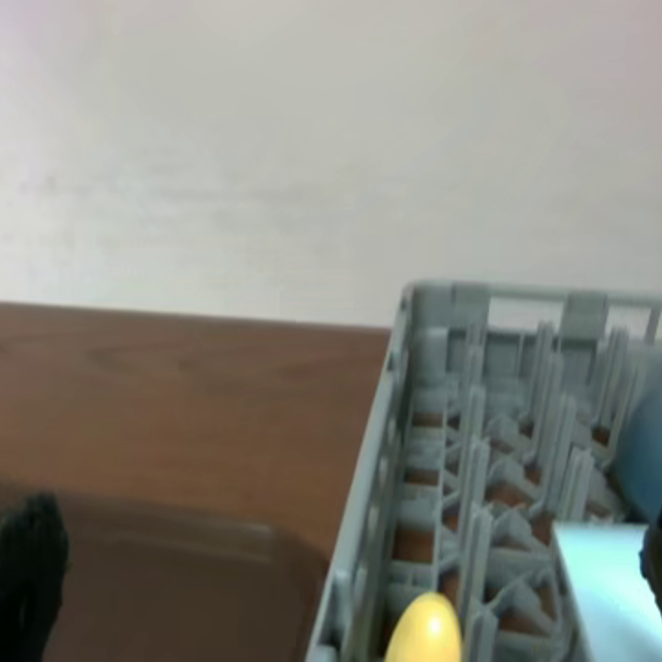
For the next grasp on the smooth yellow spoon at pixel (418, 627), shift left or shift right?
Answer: right
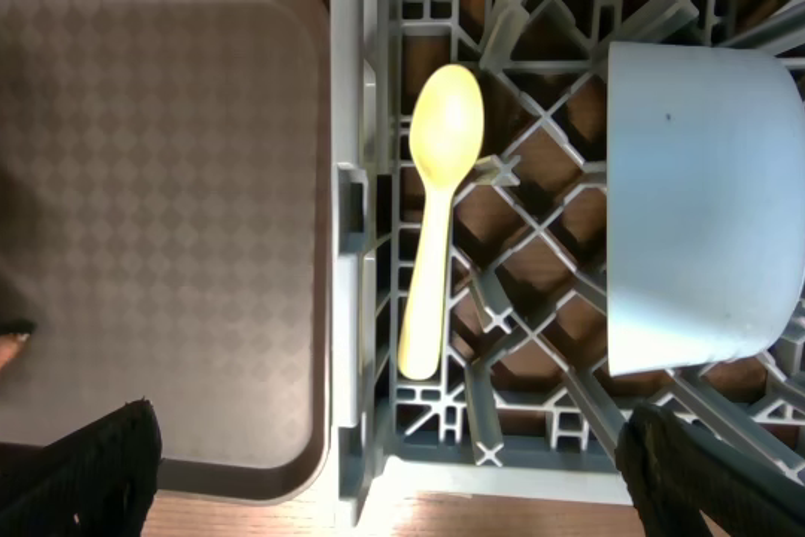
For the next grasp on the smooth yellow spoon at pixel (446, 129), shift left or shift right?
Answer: right
